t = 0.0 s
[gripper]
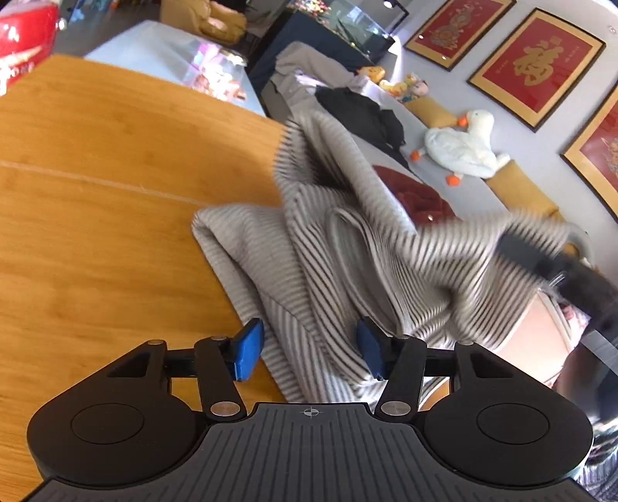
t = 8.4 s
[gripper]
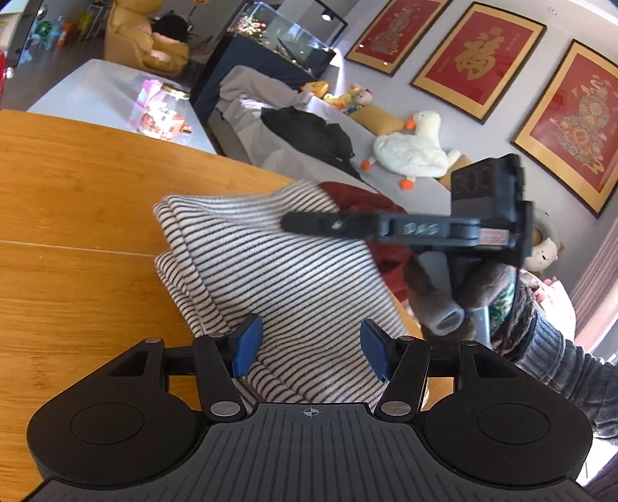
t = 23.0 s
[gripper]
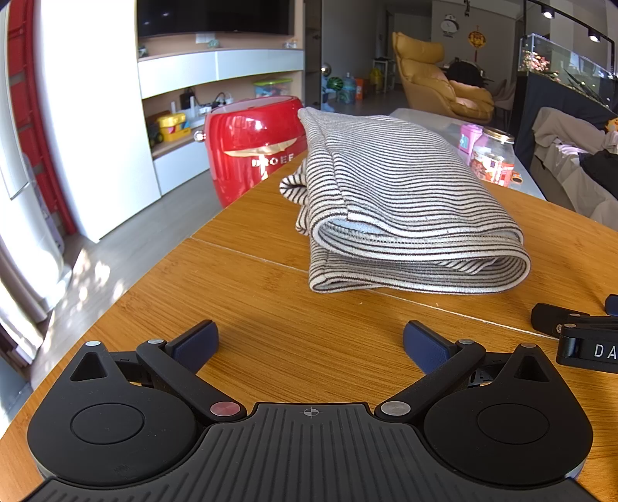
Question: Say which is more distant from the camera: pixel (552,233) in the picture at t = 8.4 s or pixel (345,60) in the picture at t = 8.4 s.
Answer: Pixel (345,60) in the picture at t = 8.4 s.

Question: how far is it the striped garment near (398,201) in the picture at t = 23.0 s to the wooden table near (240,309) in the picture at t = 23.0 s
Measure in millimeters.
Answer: 122 millimetres.

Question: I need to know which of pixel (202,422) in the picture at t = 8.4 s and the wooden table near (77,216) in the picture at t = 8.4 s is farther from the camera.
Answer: The wooden table near (77,216) in the picture at t = 8.4 s.

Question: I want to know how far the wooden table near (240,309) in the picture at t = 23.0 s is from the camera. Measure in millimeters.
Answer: 173 millimetres.

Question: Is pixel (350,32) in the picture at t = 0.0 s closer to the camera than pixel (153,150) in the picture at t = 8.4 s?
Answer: No.

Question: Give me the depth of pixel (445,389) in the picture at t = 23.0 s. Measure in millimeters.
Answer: 68 millimetres.

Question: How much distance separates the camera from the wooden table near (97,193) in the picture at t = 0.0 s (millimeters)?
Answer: 158 millimetres.

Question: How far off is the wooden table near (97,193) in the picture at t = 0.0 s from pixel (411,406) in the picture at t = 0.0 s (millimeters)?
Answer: 214 millimetres.

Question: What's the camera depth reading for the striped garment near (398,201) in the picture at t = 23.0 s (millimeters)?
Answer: 180 millimetres.

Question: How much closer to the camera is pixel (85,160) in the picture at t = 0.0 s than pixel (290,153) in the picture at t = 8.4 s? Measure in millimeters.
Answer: 1142 millimetres.

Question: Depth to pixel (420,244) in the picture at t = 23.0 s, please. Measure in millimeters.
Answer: 164 millimetres.

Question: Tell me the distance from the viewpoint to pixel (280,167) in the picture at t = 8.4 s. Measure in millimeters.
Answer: 1319 millimetres.

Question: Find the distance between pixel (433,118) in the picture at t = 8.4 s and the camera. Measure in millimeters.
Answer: 1602 millimetres.

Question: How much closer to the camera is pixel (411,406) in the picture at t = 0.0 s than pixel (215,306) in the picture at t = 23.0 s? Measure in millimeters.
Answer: 112 millimetres.

